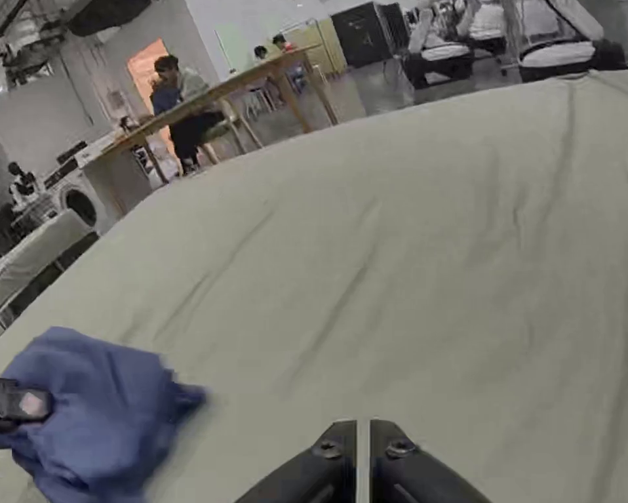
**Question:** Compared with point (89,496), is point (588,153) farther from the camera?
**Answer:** yes

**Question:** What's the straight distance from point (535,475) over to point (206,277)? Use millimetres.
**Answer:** 481

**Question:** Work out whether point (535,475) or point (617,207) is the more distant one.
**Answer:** point (617,207)

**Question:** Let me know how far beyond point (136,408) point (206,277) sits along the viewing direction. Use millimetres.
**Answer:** 254

